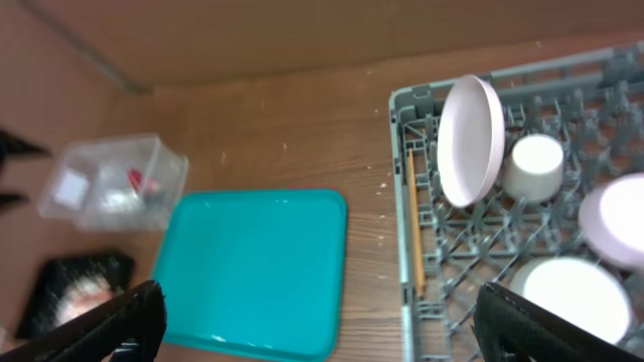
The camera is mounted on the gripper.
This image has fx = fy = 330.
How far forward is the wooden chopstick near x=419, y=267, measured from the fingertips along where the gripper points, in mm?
327 mm.

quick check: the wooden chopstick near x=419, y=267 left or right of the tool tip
Right.

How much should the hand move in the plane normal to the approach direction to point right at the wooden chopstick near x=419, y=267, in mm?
Right by 151 mm, then down by 258 mm.

